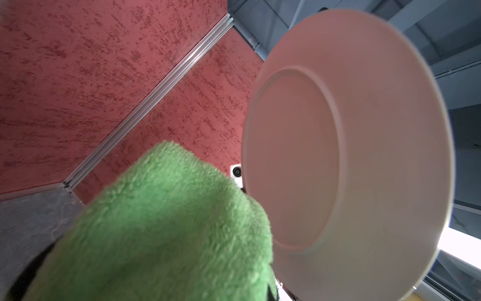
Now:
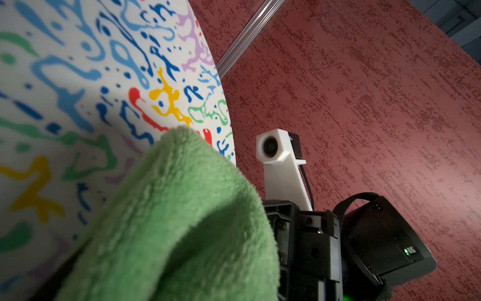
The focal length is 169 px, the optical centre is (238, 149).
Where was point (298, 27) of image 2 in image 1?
[212, 79]
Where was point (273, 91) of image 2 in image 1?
[197, 123]
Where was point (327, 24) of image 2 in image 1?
[231, 79]
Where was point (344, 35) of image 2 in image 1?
[242, 88]
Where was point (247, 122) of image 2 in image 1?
hidden
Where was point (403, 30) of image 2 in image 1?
hidden
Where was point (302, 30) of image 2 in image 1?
[214, 81]
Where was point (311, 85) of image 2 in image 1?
[224, 120]
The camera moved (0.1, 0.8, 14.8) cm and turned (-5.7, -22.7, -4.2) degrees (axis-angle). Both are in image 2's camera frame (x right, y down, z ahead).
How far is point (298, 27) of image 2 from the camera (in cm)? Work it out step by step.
Match in image 1: (212, 79)
Lens distortion: small, but non-square pixels can throw off triangulation
Depth by eye: about 54.2 cm
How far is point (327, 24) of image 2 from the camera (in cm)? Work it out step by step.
Match in image 1: (231, 79)
Lens distortion: small, but non-square pixels can throw off triangulation
Depth by eye: about 51.1 cm
